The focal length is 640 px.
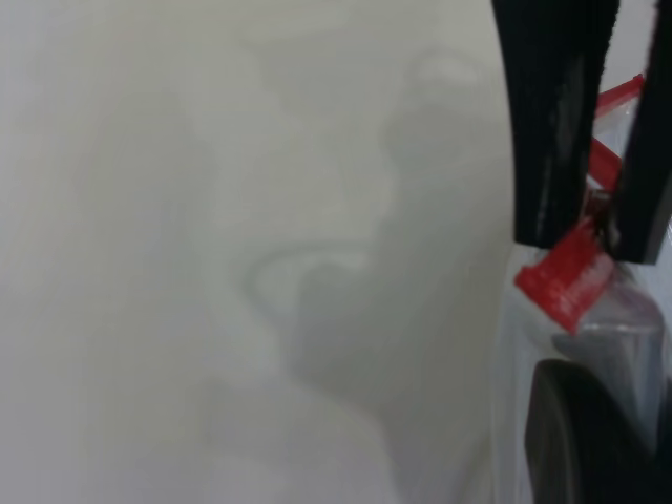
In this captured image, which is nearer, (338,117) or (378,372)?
(378,372)

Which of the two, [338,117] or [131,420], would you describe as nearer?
[131,420]

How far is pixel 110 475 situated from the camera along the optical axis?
265mm

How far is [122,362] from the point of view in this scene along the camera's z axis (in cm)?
29.3

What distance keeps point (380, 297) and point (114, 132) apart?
0.592 ft

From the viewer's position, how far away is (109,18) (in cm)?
41.5

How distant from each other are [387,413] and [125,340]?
12.5 centimetres

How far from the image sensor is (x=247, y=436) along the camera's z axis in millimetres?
275

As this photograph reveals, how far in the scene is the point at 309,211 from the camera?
13.30 inches

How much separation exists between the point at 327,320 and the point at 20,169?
0.190 metres

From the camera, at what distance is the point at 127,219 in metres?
0.334

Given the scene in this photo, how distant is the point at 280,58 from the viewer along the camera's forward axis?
400 millimetres

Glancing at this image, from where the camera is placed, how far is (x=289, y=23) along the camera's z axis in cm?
41.6

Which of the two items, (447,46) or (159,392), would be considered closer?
(159,392)

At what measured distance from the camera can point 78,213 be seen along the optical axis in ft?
1.099

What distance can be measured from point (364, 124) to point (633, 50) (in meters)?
0.173

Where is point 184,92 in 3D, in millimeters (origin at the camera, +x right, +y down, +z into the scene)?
(-94, -99, 382)

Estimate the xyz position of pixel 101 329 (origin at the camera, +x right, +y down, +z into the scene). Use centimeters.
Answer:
(-11.3, 3.2, 30.2)

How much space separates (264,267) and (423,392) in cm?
9.9

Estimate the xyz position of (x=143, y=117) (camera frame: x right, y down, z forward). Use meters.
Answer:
(-0.115, -0.082, 0.371)

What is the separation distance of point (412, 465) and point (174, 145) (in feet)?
0.704
